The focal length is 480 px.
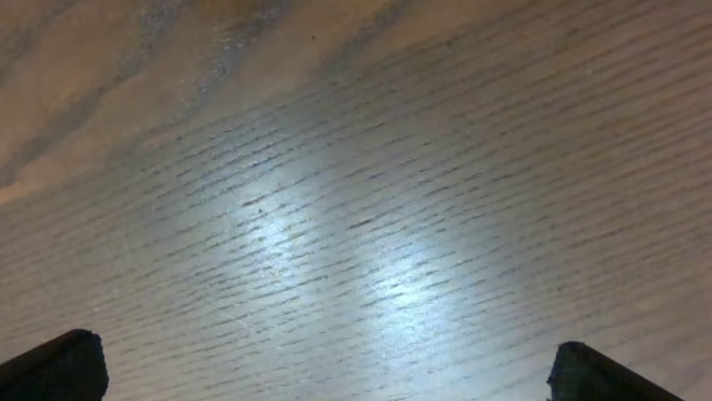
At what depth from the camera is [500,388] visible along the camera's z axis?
0.669 feet

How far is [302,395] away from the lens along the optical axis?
212 mm

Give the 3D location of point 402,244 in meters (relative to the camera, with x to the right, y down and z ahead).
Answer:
(0.016, 0.016, 0.172)

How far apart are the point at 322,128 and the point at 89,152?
0.082 metres

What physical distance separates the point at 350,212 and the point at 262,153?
0.036 meters

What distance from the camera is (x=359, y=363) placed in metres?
0.201

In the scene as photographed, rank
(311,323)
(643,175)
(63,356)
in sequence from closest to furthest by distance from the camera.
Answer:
(63,356) → (643,175) → (311,323)

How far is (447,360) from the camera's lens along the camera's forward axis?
198 millimetres

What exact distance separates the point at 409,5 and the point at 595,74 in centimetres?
5.8

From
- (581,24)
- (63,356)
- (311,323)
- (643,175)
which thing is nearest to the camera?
(63,356)

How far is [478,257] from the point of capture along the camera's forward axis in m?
0.174

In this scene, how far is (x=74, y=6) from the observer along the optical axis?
136 millimetres

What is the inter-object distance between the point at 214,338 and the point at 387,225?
9.1 cm

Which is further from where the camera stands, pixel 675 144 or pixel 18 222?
pixel 18 222

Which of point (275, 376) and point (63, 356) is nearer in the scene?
point (63, 356)

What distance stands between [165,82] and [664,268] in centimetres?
18.0

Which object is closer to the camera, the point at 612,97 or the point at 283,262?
the point at 612,97

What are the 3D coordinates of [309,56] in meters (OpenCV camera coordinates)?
(-0.014, -0.043, 0.142)

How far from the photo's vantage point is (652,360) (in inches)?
7.61

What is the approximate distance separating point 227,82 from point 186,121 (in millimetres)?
20

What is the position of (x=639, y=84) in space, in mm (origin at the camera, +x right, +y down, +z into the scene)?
(82, -34, 144)

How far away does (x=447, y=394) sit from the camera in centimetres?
20.7

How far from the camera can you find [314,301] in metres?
0.186
